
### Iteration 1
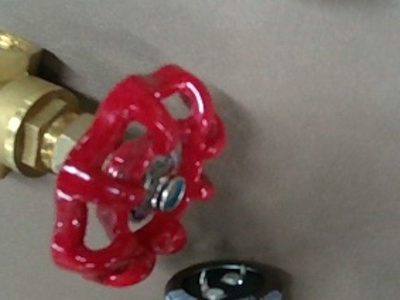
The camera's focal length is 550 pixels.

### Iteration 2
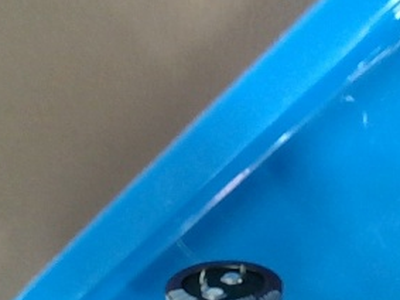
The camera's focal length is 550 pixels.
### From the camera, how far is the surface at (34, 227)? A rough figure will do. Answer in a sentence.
The depth of the surface at (34, 227) is 0.20m.

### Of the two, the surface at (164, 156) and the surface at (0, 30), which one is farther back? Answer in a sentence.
Between the surface at (164, 156) and the surface at (0, 30), the greater distance from the camera belongs to the surface at (0, 30).

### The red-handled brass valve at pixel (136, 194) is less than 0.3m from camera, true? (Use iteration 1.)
Yes.

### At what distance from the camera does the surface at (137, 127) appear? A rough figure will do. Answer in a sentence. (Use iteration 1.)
From where the picture was taken, the surface at (137, 127) is about 0.11m away.

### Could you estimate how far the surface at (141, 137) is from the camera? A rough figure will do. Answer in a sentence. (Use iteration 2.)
The camera is separated from the surface at (141, 137) by 0.19m.

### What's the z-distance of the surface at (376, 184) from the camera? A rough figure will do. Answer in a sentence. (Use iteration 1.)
In camera coordinates, the surface at (376, 184) has a depth of 0.14m.

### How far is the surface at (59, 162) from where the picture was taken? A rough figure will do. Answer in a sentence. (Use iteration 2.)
Relative to the camera, the surface at (59, 162) sits at a depth of 0.19m.

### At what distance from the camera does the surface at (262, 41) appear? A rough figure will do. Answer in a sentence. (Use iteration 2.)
The surface at (262, 41) appears at a camera distance of 0.17m.

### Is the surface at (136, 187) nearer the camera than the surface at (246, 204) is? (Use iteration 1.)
Yes.

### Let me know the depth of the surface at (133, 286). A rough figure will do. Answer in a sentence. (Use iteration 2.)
The surface at (133, 286) appears at a camera distance of 0.20m.

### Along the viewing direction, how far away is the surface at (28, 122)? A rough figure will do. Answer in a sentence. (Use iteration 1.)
Along the camera's viewing axis, the surface at (28, 122) is 0.13m out.

